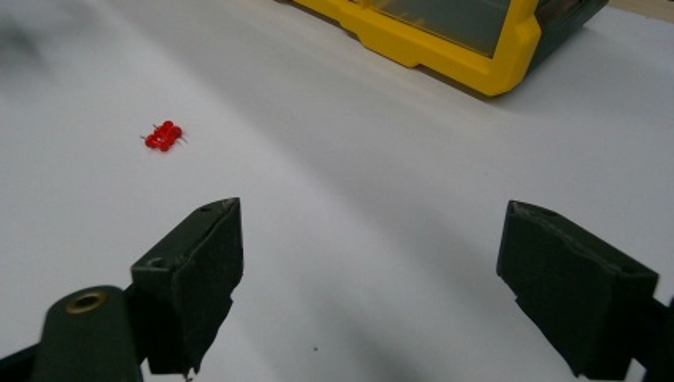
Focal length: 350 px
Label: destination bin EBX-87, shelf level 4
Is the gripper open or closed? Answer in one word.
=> Open
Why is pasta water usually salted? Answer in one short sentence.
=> Salt seasons the pasta as it cooks.
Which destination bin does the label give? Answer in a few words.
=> Bin EBX-87
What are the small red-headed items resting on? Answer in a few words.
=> A white surface
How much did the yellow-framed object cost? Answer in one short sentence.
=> I can't tell its price from the photo.
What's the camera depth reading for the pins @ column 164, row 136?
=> 23.5 cm
